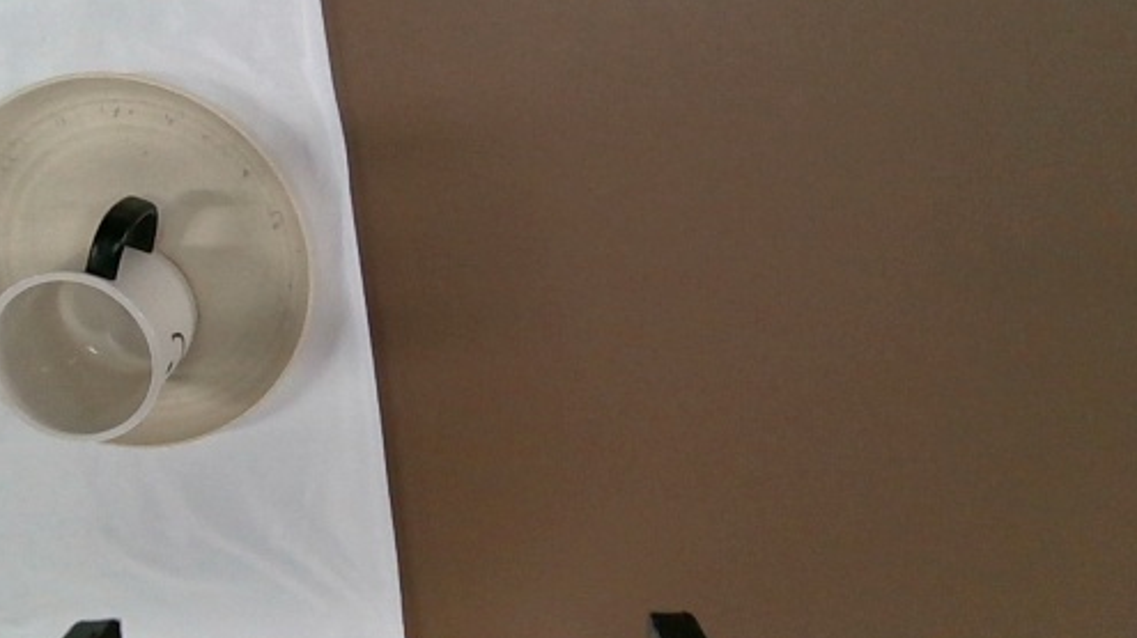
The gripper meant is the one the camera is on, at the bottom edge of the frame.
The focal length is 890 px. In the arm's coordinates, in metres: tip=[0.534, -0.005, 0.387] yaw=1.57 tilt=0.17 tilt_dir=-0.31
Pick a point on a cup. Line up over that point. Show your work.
Cup: at (81, 345)
Where the gripper would land: (453, 234)
Gap right in the picture ≈ -0.231 m
Gap up in the picture ≈ -0.065 m
Picture right, in the arm's axes = (cos(yaw), sin(yaw)) = (cos(1.57), sin(1.57)) = (0.001, 1.000)
Picture up, in the arm's axes = (-sin(yaw), cos(yaw)) = (-1.000, 0.001)
Move = gap right × picture right + gap up × picture up = -0.231 × (0.001, 1.000) + (-0.065) × (-1.000, 0.001) = (0.065, -0.231) m
Target = tip + move = (0.534, -0.005) + (0.065, -0.231) = (0.599, -0.236) m
Distance to move = √(0.065² + (-0.231)²) = 0.240 m
Lined up before moving (within 0.02 m)? 0.240 ≥ 0.02, so no
